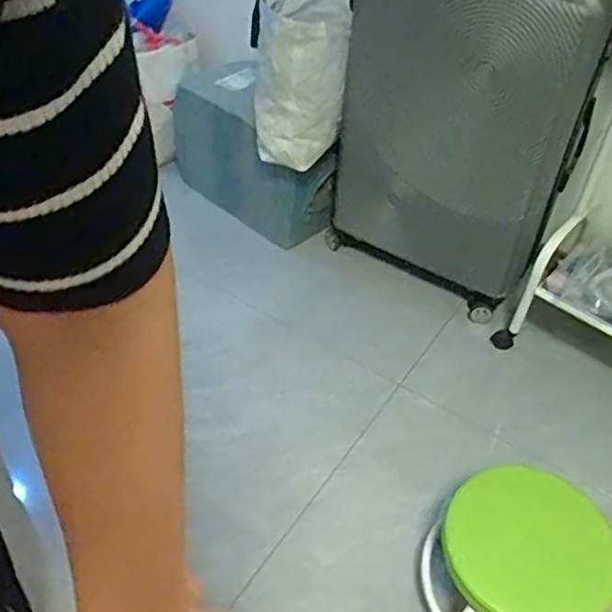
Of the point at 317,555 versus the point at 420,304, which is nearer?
the point at 317,555

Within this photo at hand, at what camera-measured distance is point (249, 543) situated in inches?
45.67

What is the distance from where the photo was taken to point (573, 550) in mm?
955

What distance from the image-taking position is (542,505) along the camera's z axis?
1012 mm

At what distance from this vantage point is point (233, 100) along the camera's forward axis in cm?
181.1

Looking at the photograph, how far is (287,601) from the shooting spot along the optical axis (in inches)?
43.07

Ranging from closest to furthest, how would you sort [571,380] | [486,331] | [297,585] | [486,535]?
[486,535] < [297,585] < [571,380] < [486,331]

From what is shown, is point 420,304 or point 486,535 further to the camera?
point 420,304

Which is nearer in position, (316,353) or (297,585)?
(297,585)

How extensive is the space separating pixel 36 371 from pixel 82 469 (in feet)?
0.192

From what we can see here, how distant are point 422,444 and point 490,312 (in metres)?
0.383

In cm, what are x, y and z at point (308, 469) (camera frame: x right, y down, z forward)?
(0.5, 31.6, 133.7)

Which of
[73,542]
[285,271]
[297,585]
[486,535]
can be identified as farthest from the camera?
[285,271]

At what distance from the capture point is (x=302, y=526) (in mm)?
1182

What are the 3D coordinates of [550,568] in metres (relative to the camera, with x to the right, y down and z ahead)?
(0.338, 0.363, 0.936)

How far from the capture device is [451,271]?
159.3 centimetres

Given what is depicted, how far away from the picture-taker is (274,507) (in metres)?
1.240

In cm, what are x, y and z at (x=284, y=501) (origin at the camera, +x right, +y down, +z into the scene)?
(-3.8, 35.4, 125.5)

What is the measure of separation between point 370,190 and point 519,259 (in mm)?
387

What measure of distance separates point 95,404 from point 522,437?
111.5 cm

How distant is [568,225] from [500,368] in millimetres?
348

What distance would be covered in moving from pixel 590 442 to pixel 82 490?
3.798ft

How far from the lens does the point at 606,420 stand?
1.374 m
